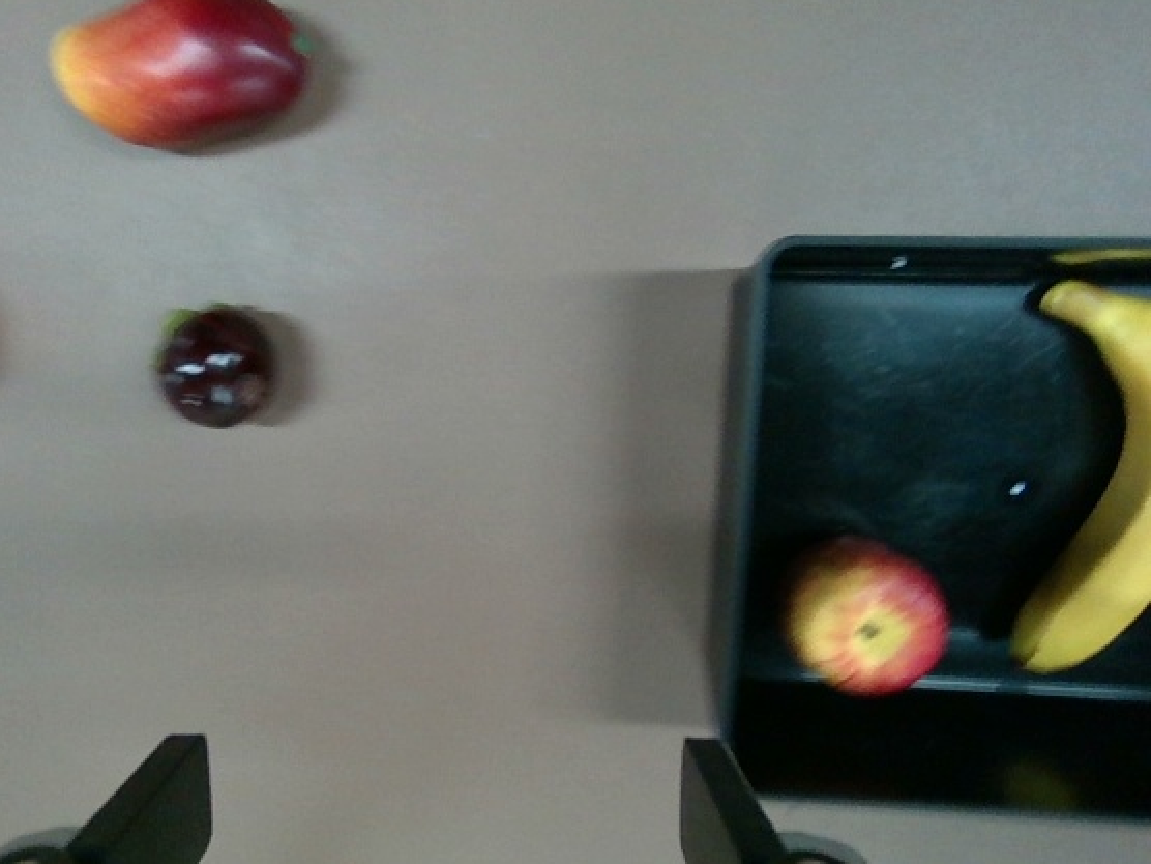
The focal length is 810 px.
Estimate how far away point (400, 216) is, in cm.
41.4
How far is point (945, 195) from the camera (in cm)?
38.5
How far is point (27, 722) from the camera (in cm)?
51.0
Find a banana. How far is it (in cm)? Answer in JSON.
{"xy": [1100, 531], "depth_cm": 38.5}
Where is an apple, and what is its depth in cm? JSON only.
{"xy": [866, 622], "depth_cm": 36.7}
